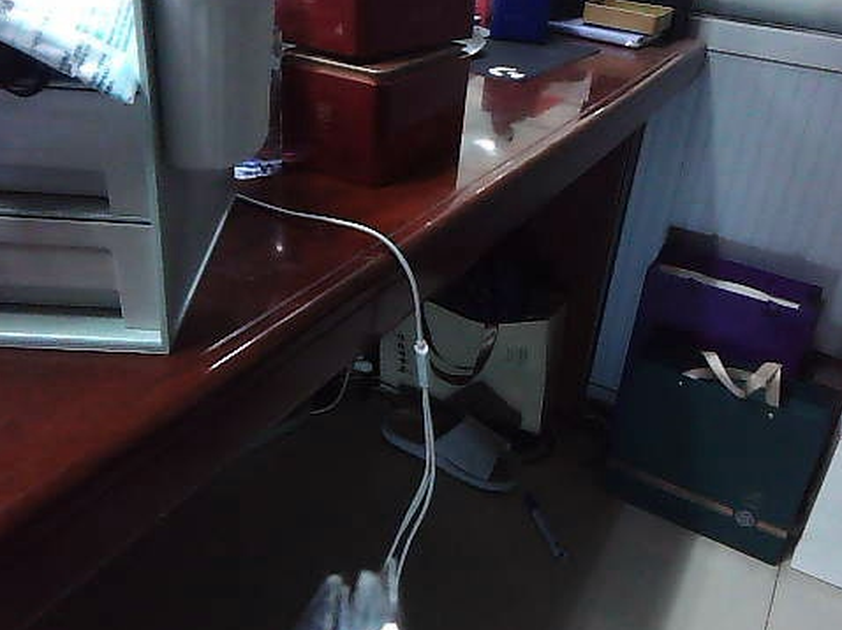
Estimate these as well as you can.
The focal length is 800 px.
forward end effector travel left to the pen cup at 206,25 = 11.1 inches.
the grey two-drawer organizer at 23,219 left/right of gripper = Left.
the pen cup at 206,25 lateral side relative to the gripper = Left.
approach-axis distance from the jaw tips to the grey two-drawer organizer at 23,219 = 10.5 inches.
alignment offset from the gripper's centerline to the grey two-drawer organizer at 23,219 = 7.0 inches left and 3.4 inches down.
